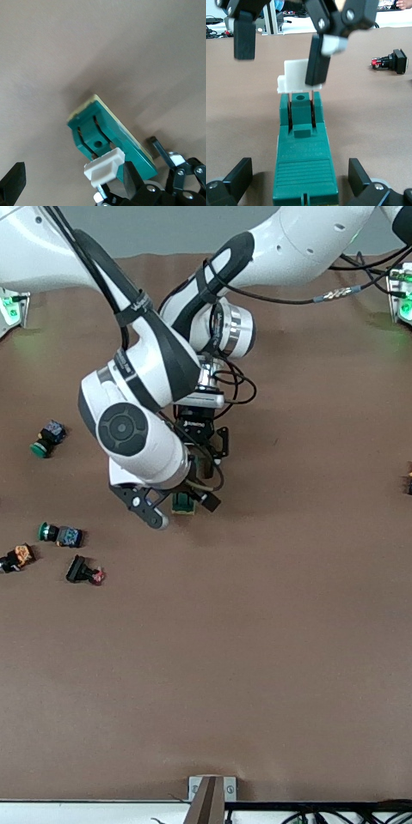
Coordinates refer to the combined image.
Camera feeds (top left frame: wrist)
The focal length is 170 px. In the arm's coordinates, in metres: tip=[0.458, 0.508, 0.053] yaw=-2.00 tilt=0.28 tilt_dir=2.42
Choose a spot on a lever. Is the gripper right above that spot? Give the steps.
Lever: at (105, 165)
Where the gripper would land: (79, 134)
Gap right in the image: about 0.030 m
Gap up in the image: about 0.006 m, ignoring height (the point only appears below the landing spot because of the viewpoint)
Image right, in the arm's axes = (cos(yaw), sin(yaw)) = (cos(-2.00), sin(-2.00)) = (-0.416, -0.909)
Image up, in the arm's axes = (-sin(yaw), cos(yaw)) = (0.909, -0.416)
Move = gap right * image right + gap up * image up = 0.030 * (-0.416, -0.909) + 0.006 * (0.909, -0.416) = (-0.007, -0.030) m
New position = tip + move = (0.458, 0.508) + (-0.007, -0.030) = (0.451, 0.478) m
Length of the move = sqrt((-0.007)^2 + (-0.030)^2) = 0.031 m
Lined up (within 0.02 m)? 0.031 >= 0.02, so no
